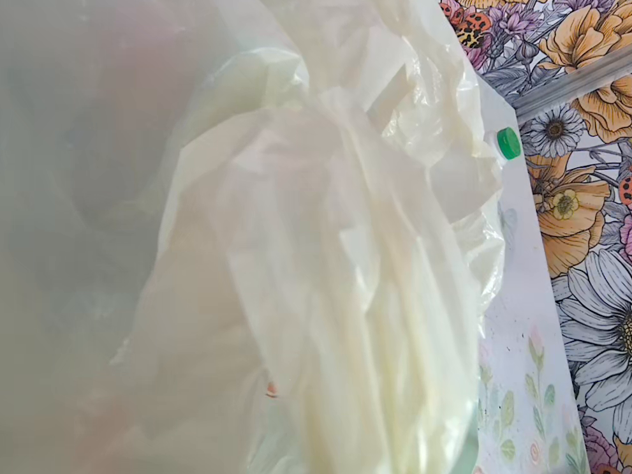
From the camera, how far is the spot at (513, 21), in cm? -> 70.7
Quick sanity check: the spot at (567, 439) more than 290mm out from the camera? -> yep
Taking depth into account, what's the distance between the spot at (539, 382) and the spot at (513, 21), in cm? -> 59.1
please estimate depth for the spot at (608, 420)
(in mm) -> 722
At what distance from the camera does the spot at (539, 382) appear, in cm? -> 63.5
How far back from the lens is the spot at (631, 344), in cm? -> 70.5
